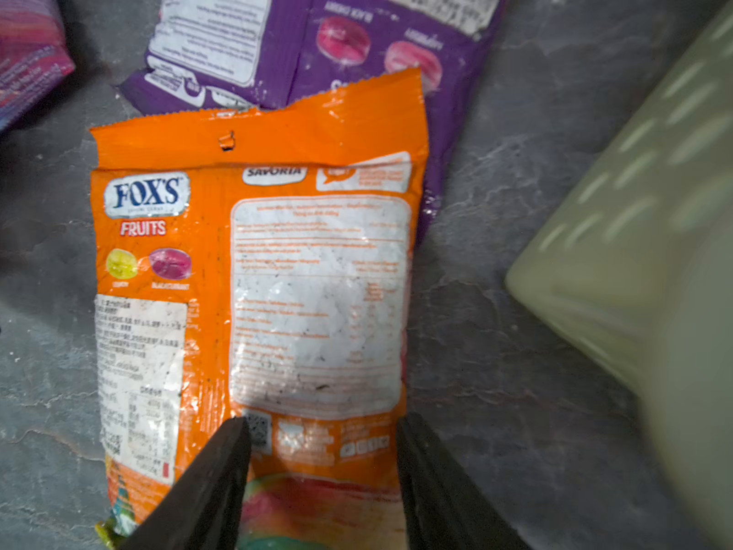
Toward the purple candy bag located at (x=254, y=52), the orange candy bag located at (x=257, y=212) must move in the image in this vertical direction: up.
Side of the gripper the orange candy bag located at (x=257, y=212) is on (as seen in the image): left
Best lateral move for the gripper to clear the purple candy bag located at (x=254, y=52): right.
